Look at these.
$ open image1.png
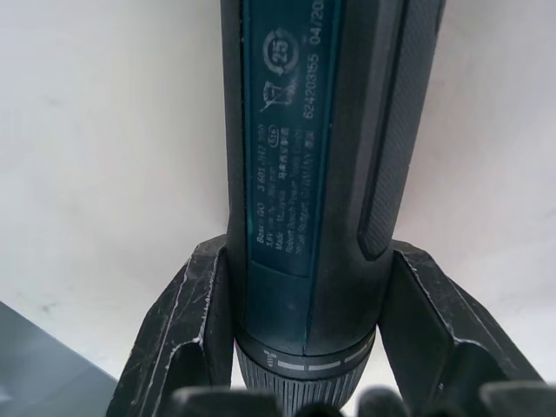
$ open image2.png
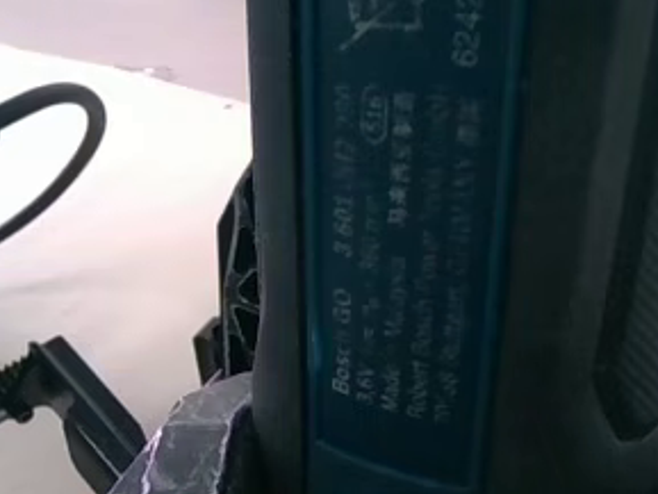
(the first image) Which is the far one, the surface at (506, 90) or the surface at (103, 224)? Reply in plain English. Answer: Between the surface at (103, 224) and the surface at (506, 90), the one that lies farther from the camera is the surface at (103, 224).
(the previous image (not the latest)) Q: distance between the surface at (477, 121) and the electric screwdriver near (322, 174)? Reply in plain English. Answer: Between the surface at (477, 121) and the electric screwdriver near (322, 174), the distance is 4.1 cm.
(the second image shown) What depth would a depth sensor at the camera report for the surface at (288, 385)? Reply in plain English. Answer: In camera coordinates, the surface at (288, 385) has a depth of 6.9 cm.
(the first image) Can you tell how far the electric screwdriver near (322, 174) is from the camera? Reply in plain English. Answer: The depth of the electric screwdriver near (322, 174) is 5.8 cm.
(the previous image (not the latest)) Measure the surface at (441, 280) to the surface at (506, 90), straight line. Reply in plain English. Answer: The vector from the surface at (441, 280) to the surface at (506, 90) has a length of 4.1 cm.
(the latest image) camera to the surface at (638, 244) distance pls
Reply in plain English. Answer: In camera coordinates, the surface at (638, 244) has a depth of 5.9 cm.
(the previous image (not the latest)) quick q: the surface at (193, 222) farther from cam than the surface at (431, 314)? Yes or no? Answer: Yes
